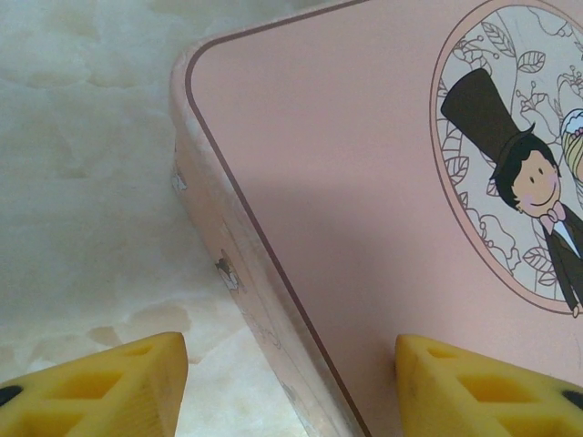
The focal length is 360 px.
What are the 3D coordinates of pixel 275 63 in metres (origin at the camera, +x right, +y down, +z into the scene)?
(-0.003, -0.042, 0.095)

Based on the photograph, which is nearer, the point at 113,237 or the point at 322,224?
the point at 322,224

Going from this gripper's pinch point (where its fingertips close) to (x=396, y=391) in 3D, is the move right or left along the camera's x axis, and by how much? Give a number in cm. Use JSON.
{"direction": "right", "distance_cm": 2.8}

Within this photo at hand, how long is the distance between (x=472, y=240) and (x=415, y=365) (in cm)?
4.9

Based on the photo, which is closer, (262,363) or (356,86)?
(356,86)

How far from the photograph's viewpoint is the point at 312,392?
0.106 meters

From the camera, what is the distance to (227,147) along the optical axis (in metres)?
0.087

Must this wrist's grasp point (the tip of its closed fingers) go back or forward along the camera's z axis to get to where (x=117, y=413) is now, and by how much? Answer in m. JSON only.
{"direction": "back", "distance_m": 0.034}

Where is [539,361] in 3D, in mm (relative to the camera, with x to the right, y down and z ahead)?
(79, 43, 109)

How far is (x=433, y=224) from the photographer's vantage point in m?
0.104

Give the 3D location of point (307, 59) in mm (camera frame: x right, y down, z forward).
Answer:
(6, -45, 98)

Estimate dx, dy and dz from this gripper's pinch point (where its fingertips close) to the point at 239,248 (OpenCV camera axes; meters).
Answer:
(-0.014, -0.027, 0.006)

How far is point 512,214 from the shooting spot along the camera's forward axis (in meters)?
0.116

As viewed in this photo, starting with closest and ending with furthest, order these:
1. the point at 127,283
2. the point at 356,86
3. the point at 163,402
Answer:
the point at 163,402, the point at 356,86, the point at 127,283

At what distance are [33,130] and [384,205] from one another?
148 millimetres

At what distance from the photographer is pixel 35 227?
0.145 meters

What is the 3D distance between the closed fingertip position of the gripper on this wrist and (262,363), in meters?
0.080

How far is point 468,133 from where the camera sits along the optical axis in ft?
0.376

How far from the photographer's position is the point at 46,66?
15.6 centimetres

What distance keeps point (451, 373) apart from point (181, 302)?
0.392 ft

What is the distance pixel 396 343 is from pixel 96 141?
0.147m

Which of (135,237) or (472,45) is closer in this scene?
(472,45)

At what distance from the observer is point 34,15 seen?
0.158m

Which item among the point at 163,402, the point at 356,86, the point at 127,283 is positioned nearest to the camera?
the point at 163,402

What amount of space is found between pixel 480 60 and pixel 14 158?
7.22 inches

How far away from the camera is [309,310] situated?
0.288ft

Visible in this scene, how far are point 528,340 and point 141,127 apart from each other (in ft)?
0.566
